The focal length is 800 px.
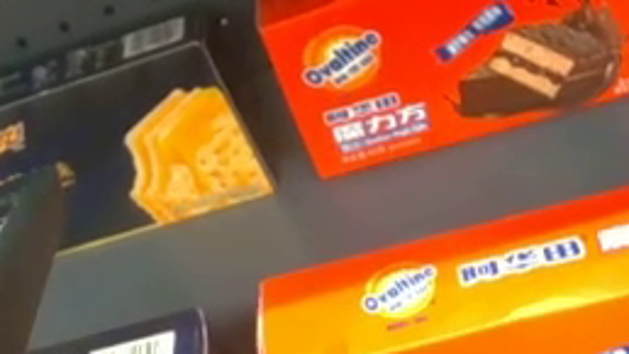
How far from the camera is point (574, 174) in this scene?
39.0 centimetres

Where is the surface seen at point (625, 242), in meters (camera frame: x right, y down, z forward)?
(0.091, 0.019, 0.232)

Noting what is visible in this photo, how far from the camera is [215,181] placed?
435mm

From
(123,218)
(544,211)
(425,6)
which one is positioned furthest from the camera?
(123,218)

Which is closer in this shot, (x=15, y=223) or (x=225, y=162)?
(x=15, y=223)

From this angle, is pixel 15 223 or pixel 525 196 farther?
pixel 525 196

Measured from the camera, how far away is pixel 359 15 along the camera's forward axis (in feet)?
1.235

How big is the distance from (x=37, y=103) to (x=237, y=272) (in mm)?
128

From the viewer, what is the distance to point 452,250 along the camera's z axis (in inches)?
9.72

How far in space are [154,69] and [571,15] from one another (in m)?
0.198

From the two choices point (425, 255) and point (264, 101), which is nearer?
point (425, 255)

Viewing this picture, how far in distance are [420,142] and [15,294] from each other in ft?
1.106

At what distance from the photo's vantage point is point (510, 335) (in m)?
0.231

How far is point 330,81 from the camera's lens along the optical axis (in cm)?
39.8

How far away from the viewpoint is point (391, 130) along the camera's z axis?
1.383 feet

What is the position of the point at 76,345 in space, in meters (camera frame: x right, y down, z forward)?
(-0.079, 0.056, 0.263)

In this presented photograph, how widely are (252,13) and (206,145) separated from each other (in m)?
0.071

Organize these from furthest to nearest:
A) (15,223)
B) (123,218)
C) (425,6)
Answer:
(123,218), (425,6), (15,223)

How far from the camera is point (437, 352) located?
0.234 metres

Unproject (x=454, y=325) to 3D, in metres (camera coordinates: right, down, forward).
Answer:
(0.041, 0.044, 0.231)

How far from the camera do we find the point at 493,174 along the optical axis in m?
0.406

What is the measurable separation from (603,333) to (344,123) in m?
0.208

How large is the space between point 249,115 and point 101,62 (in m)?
0.090
